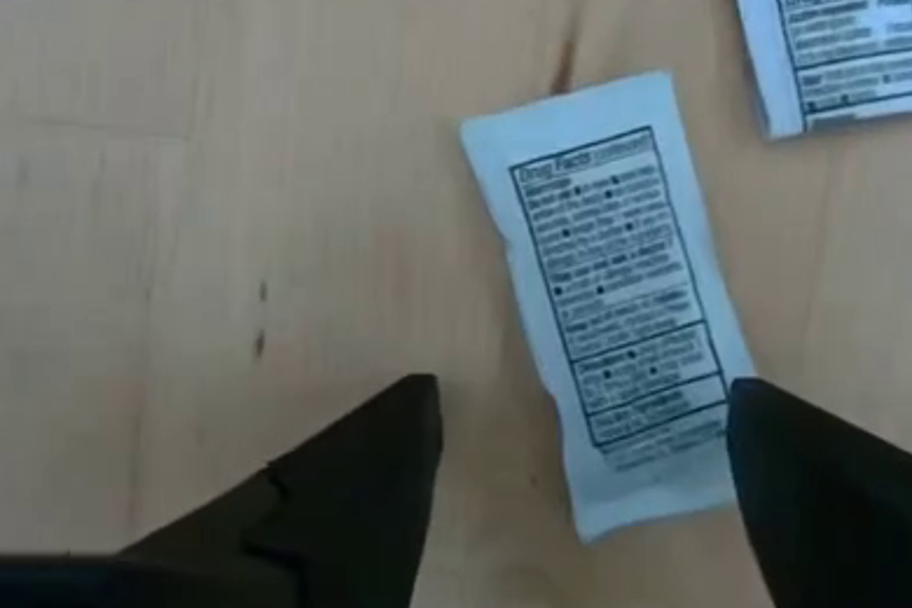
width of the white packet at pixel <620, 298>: 3.0 cm
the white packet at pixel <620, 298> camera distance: 11.0 cm
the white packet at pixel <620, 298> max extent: 6.4 cm
